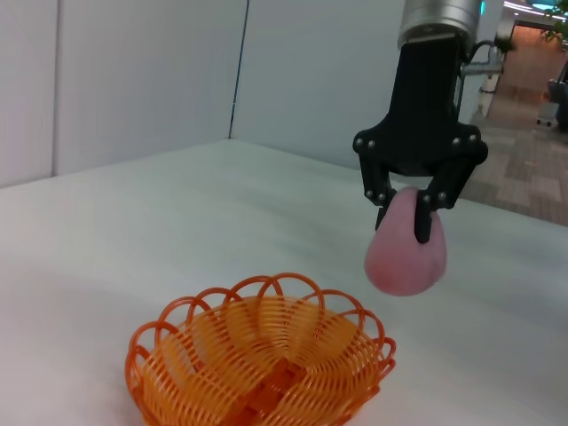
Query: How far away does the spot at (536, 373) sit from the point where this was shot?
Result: 37.9cm
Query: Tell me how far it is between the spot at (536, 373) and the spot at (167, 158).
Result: 52.1cm
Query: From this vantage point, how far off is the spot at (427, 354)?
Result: 37.7cm
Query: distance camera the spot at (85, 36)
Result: 57.3cm
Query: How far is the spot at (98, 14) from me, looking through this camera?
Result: 57.9cm
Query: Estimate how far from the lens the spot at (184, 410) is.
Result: 27.6cm
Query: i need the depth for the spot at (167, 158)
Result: 73.6cm
